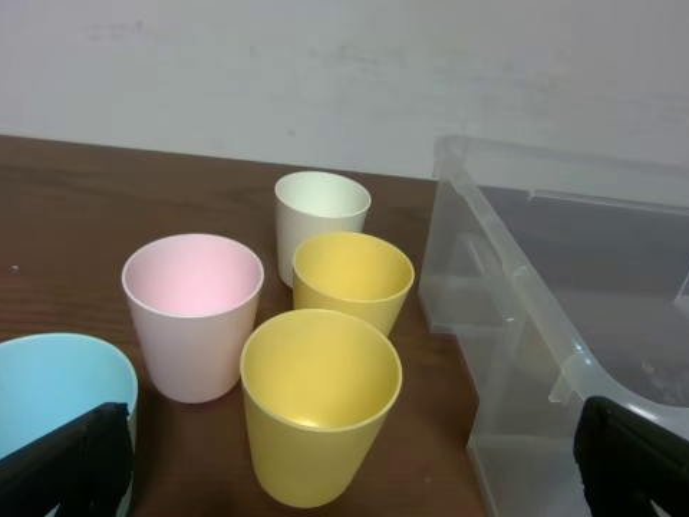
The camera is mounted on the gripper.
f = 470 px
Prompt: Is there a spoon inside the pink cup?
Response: No, there is not.

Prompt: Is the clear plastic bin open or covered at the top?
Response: Open at the top

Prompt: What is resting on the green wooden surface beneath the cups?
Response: The wooden surface is dark brown rather than green, and it holds several cups and a clear plastic bin.

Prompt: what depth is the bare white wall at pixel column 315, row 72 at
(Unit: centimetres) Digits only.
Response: 54.1

